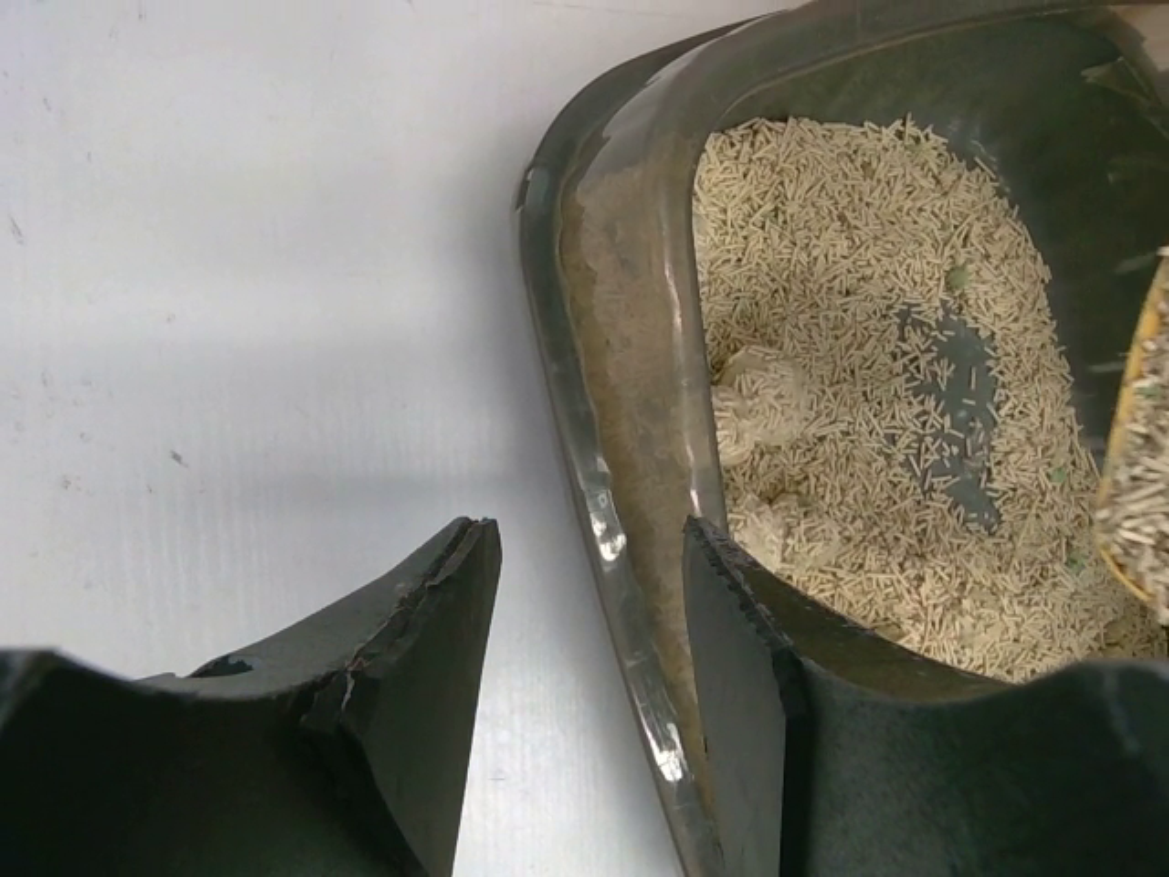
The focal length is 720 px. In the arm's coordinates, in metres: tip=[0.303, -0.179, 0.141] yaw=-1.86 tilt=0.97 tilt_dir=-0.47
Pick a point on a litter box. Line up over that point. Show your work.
Litter box: at (1032, 92)
Spot straight below the gripper: (509, 515)
Offset right in the image ≈ 0.186 m
Offset up in the image ≈ 0.159 m
Image right, in the arm's axes = (cos(yaw), sin(yaw)) = (cos(-1.86), sin(-1.86)) = (-0.285, -0.958)
Image up, in the arm's axes = (-sin(yaw), cos(yaw)) = (0.958, -0.285)
Move = offset right × image right + offset up × image up = 0.186 × (-0.285, -0.958) + 0.159 × (0.958, -0.285) = (0.099, -0.224) m
New position = tip + move = (0.303, -0.179) + (0.099, -0.224) = (0.402, -0.403) m
Length of the move = √(0.099² + (-0.224)²) = 0.245 m
Lined up already (within 0.02 m)? 0.245 ≥ 0.02, so no
